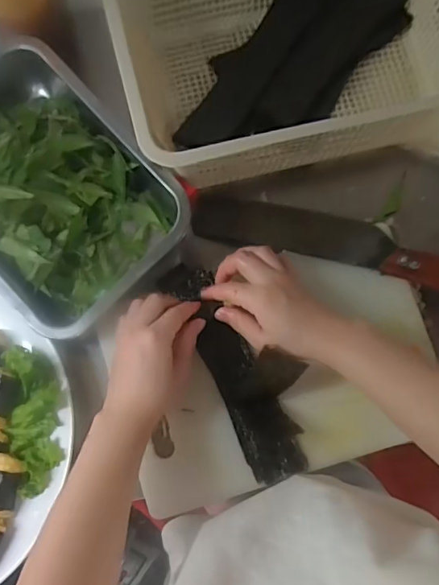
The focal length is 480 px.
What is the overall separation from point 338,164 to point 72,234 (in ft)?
0.959

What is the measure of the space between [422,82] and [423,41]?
1.53 inches

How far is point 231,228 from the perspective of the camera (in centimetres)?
51.7

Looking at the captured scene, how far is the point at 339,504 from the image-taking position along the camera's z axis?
1.030ft

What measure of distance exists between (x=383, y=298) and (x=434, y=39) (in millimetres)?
267

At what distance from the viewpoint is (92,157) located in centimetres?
50.2

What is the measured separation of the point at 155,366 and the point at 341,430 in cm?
18.6

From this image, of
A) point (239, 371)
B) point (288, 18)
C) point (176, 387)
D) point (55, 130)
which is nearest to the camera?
point (176, 387)

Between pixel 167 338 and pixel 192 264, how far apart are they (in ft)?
0.515

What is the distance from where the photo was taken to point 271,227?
0.511 meters

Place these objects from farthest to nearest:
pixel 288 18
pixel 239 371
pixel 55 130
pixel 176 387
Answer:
pixel 288 18, pixel 55 130, pixel 239 371, pixel 176 387

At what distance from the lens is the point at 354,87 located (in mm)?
552

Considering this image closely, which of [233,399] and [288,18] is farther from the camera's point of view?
[288,18]

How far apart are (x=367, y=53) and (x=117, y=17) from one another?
0.841ft

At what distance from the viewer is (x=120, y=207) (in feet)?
1.682

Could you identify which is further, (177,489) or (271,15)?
(271,15)

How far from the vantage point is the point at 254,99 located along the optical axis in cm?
54.0

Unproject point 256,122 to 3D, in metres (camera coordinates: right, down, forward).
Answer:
(0.037, -0.157, 0.524)

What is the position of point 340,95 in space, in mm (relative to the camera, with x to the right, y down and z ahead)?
(123, -189, 547)

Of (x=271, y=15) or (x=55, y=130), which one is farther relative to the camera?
(x=271, y=15)

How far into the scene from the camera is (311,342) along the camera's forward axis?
41.2 centimetres

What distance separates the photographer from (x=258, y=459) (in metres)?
0.430

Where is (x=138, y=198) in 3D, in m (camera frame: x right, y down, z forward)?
(-0.082, -0.086, 0.519)
